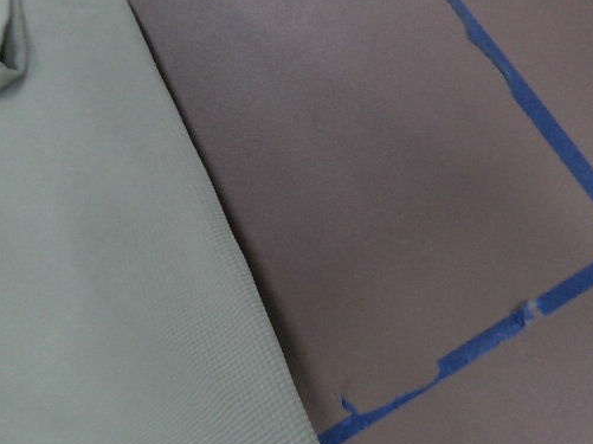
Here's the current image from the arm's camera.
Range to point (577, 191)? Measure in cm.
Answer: 29.0 cm
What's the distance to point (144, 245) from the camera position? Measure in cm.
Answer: 32.2 cm
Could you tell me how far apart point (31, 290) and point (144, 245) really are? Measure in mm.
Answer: 82 mm
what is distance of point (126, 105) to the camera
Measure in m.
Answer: 0.338 m
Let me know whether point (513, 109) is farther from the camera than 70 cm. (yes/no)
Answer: no
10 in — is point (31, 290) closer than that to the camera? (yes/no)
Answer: no
